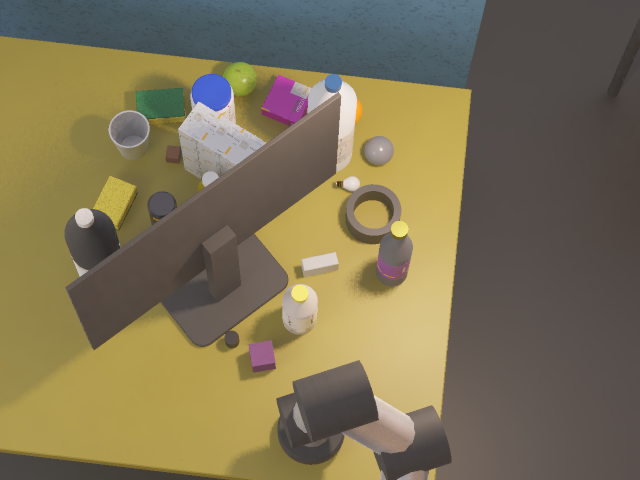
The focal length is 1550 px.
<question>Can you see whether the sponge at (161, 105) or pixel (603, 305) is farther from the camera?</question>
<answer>Pixel (603, 305)</answer>
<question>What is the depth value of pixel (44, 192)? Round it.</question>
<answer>3.0m</answer>
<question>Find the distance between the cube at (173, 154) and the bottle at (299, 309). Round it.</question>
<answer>0.4m</answer>
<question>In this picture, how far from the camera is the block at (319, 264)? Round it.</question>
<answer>2.9m</answer>
